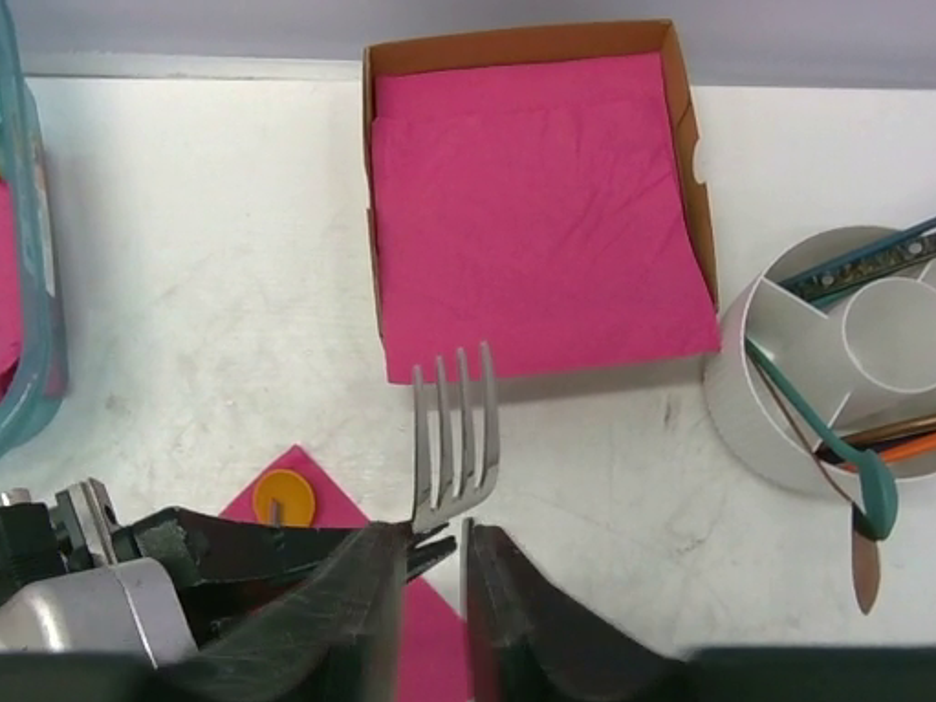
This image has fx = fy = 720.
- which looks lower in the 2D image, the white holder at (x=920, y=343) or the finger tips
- the finger tips
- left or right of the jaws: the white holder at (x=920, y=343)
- right
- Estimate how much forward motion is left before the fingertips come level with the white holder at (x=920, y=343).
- 0.207 m
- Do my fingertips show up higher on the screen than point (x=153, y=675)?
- yes
